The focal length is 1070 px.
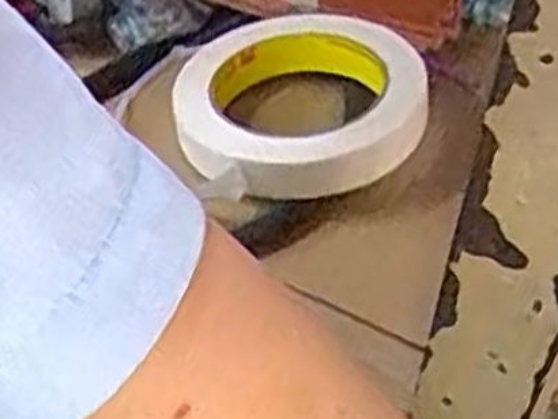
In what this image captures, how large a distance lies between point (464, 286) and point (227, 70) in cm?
21.7

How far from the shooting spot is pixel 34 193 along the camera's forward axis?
215mm

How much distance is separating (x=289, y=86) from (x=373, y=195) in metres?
0.08

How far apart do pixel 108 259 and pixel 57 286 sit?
0.043 feet

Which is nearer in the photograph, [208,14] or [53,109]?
[53,109]

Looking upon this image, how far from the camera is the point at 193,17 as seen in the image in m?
0.55

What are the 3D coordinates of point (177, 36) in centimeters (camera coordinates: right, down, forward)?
(-5.2, -8.9, 55.4)

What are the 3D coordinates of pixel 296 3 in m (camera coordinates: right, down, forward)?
(0.008, -0.100, 0.525)

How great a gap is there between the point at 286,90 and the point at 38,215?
31.5cm

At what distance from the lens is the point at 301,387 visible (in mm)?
250

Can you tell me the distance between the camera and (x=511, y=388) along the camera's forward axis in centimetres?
34.8

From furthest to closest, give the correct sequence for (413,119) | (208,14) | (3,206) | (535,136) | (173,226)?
(208,14)
(413,119)
(535,136)
(173,226)
(3,206)

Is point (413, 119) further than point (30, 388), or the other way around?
point (413, 119)

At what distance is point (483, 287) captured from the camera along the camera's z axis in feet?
1.08

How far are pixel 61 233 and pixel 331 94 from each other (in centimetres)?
30.8

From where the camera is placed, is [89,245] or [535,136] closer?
[89,245]

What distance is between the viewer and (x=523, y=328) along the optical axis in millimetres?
327

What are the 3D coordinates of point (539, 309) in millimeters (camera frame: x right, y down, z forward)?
(77, 30, 318)

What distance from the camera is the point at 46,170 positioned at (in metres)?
0.22

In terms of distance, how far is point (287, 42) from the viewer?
1.698 ft

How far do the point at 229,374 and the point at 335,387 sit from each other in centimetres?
2.7

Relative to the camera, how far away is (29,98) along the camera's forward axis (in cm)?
22.0

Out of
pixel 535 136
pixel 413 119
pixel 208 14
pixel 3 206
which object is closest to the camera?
pixel 3 206
